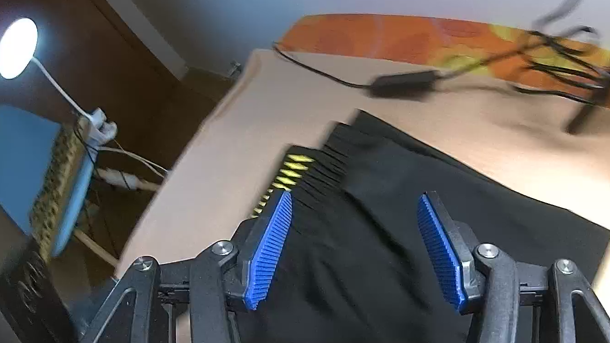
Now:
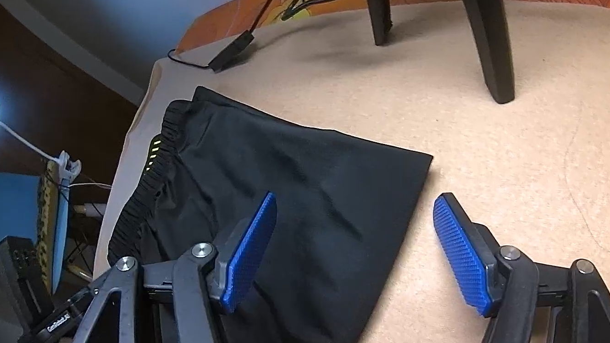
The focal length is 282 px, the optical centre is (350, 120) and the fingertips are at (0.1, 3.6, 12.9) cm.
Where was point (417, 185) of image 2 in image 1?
[598, 257]
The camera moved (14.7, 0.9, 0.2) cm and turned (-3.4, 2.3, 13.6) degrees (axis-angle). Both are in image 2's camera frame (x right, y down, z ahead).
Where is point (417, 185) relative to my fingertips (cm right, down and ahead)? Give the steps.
Same point in image 1: (598, 257)
Lens distortion: too large to triangulate
Depth by eye ≈ 12.5 cm
Right of the camera ≈ 3.1 cm
Down from the camera ≈ 3.0 cm
Offset = (right, down, depth) − fingertips = (3.1, 3.0, 12.5) − (0.1, 3.6, 12.9) = (3.0, -0.6, -0.4) cm
Would closing now pinch that exact spot? maybe
